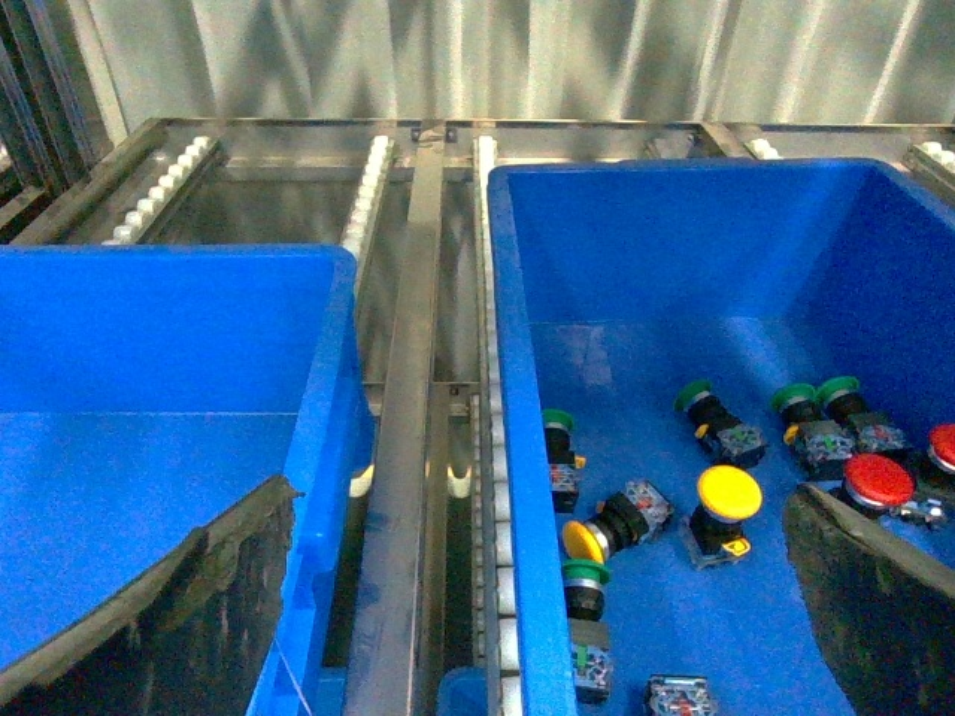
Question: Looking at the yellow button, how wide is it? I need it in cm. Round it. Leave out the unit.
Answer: 4

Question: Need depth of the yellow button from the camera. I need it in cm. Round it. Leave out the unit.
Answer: 38

